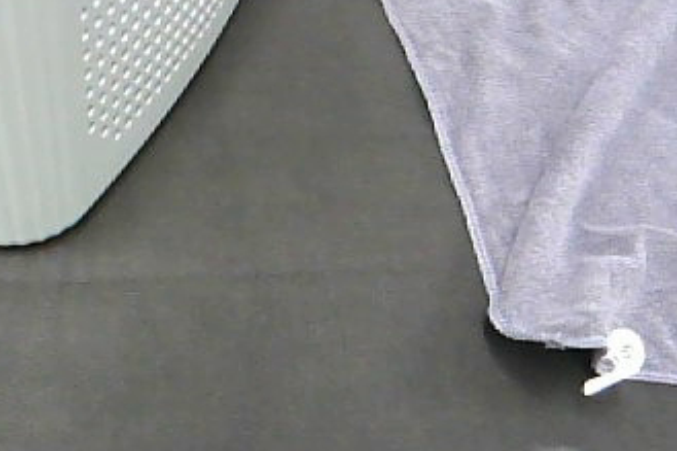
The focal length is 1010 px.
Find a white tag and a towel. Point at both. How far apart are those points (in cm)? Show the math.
White tag: at (620, 361), depth ≈ 41.0 cm
Towel: at (651, 120), depth ≈ 55.6 cm
Offset across the image ≈ 13.9 cm
Depth offset = 55.6 - 41.0 = 14.6 cm
Distance = √(offset across the image² + depth offset²) = √(13.9² + 14.6²) = 20.2 cm
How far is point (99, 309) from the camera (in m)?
0.464
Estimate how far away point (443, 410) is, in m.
0.430
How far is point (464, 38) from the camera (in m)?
0.607
